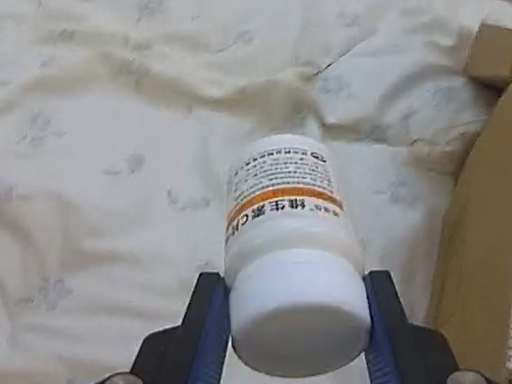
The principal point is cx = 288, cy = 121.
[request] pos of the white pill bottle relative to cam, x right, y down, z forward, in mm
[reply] (-2, 17, 116)
